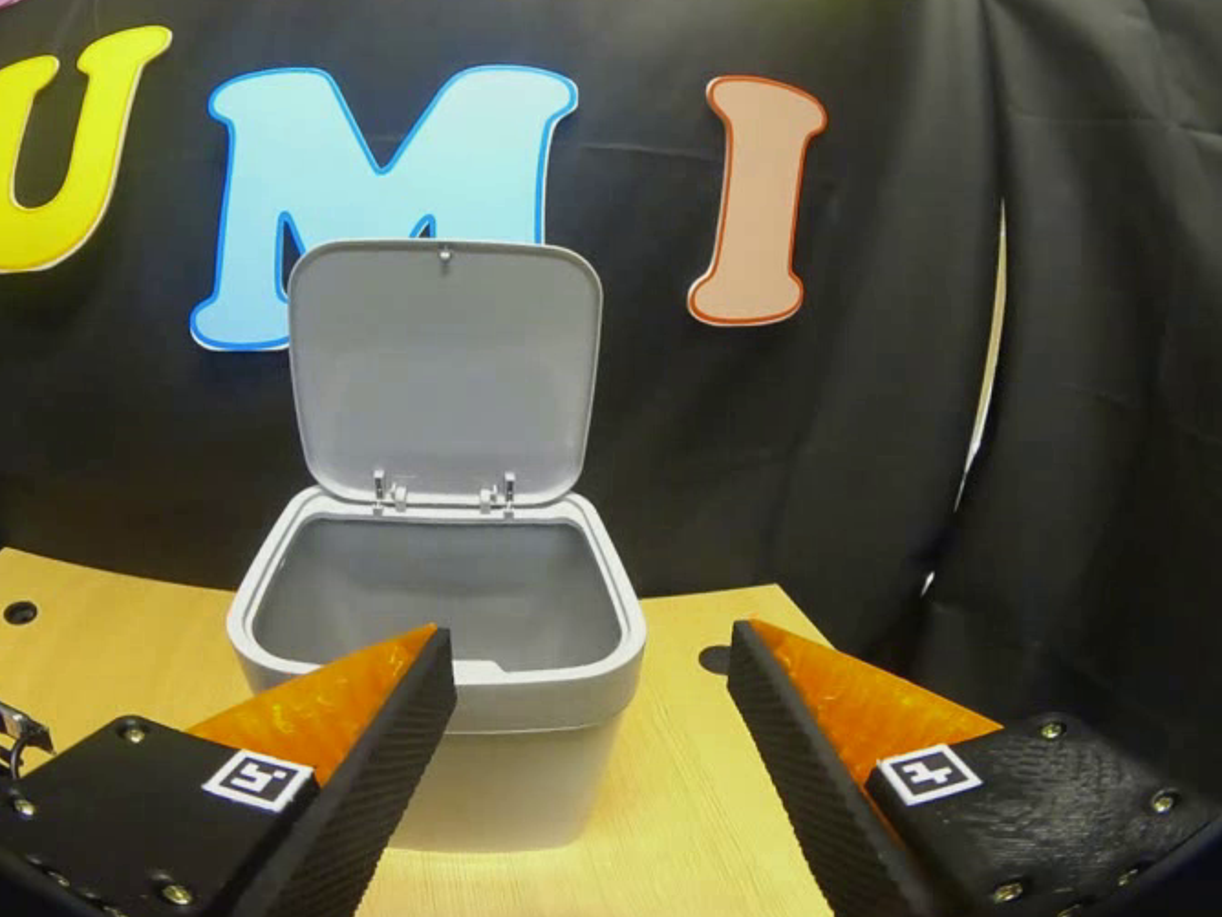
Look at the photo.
Question: Need depth of the white lid at (441, 324) from the camera. No need to be exact.
Answer: 337 millimetres.

Question: width of the white lid at (441, 324)? No need to be exact.
Answer: 191 millimetres.

